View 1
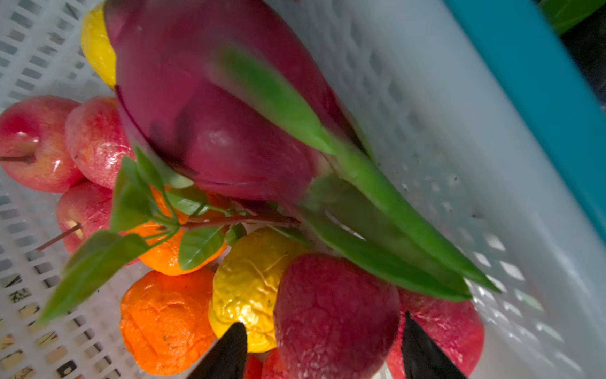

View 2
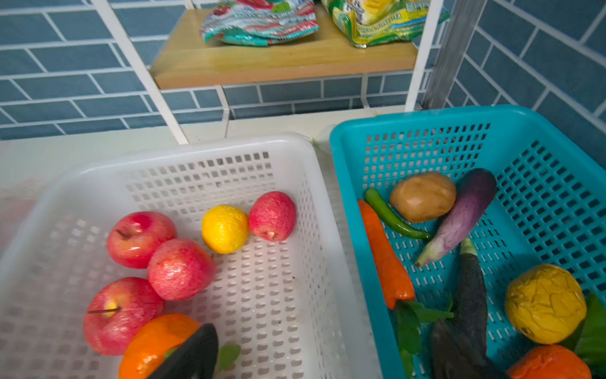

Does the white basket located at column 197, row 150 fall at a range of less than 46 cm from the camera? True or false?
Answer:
True.
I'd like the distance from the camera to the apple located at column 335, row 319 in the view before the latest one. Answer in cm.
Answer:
8.1 cm.
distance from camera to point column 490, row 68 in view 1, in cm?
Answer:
5.2 cm.
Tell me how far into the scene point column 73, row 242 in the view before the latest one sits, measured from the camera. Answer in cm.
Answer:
17.1 cm.
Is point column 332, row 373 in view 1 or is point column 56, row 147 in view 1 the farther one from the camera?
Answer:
Point column 56, row 147 in view 1.
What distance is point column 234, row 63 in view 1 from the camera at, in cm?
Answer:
7.6 cm.
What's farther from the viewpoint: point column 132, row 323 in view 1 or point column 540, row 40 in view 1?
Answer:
Point column 132, row 323 in view 1.
